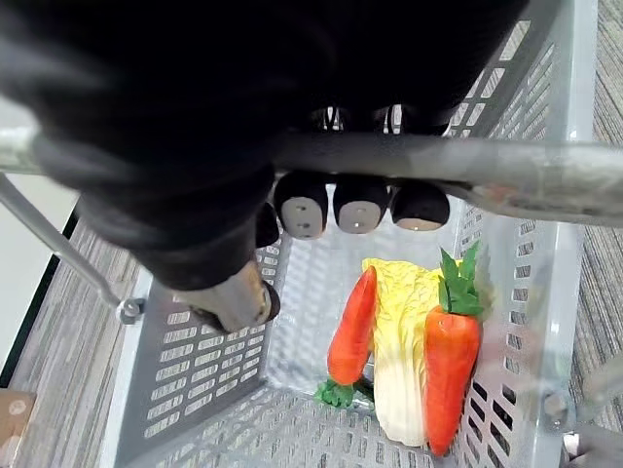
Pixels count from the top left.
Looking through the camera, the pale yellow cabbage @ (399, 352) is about 10.1 inches away.
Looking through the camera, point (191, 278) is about 2.7 inches away.
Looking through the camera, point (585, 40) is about 5.4 inches away.
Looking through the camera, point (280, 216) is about 3.9 inches away.
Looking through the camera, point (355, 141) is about 3.1 inches away.
